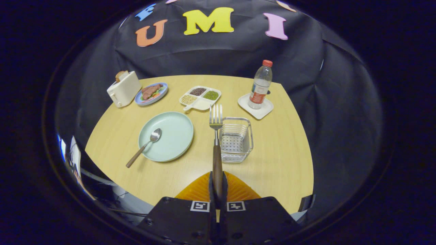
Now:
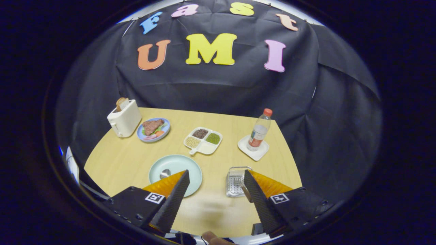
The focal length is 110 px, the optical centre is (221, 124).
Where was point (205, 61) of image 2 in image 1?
[203, 30]
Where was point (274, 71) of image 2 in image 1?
[277, 38]
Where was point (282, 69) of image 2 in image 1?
[285, 37]
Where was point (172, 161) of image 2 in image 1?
[165, 120]
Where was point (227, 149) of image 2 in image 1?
[225, 106]
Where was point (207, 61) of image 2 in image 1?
[205, 30]
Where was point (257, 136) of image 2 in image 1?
[257, 89]
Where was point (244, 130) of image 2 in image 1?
[246, 89]
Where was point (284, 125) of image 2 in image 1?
[292, 92]
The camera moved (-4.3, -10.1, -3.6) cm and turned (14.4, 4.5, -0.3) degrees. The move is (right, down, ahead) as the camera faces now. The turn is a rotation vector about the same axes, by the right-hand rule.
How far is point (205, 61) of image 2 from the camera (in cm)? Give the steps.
In image 1: (203, 30)
Lens distortion: too large to triangulate
Depth by eye: about 62.0 cm
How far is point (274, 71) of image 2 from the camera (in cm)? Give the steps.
In image 1: (277, 38)
Lens distortion: too large to triangulate
Depth by eye: about 62.2 cm
